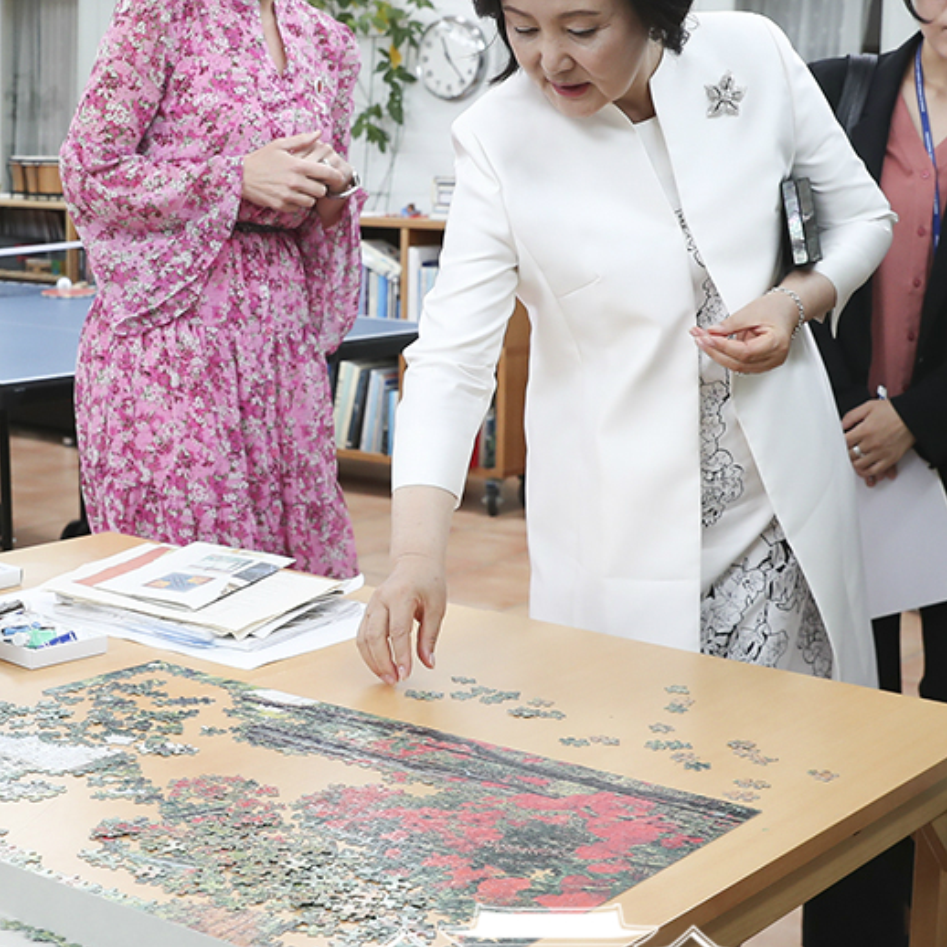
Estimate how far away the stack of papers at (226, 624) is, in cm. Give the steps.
Opposite edges: (50, 580), (357, 631)
Actual size ~ 36.0 cm
Size in the image = sqrt((357 - 50)**2 + (631 - 580)**2) = 311 px
Focal length ~ 1730 px
Distance from the camera = focal length * actual size / size in the image = 1730 * 36.0 / 311 = 200.3 cm
